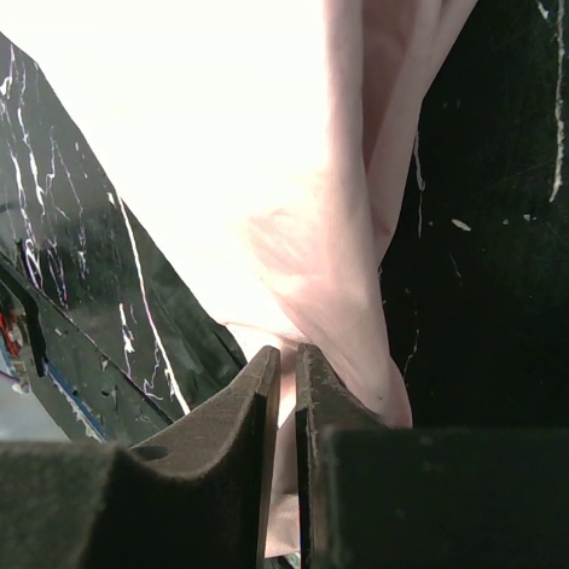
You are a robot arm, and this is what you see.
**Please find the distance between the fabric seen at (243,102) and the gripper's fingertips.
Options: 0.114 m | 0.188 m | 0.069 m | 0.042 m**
0.069 m

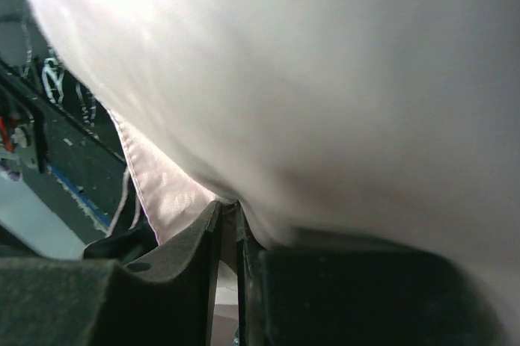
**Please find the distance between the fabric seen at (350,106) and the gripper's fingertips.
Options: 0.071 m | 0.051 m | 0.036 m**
0.071 m

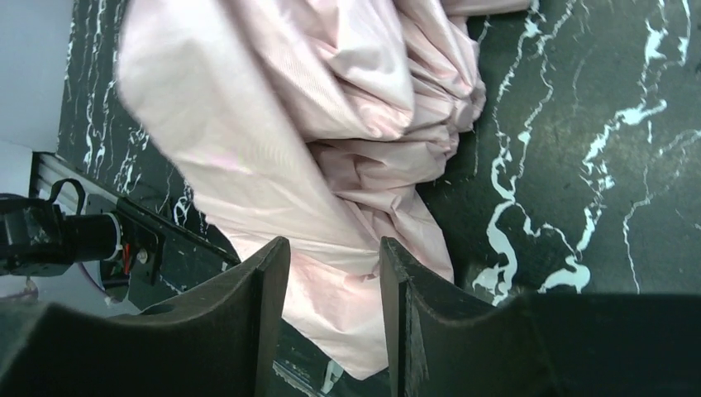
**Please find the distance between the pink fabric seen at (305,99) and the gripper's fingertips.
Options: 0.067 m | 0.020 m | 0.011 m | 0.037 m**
0.067 m

